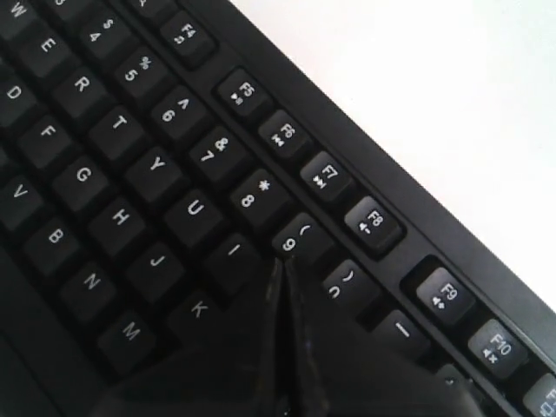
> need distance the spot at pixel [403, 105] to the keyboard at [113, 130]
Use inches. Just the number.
4.1
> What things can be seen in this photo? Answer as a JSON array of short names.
["keyboard", "white surface", "dark gripper tip"]
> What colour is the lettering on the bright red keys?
The keys are black, not red; their lettering is white.
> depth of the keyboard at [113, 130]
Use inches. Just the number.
5.5
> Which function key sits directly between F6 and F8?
The F7 key
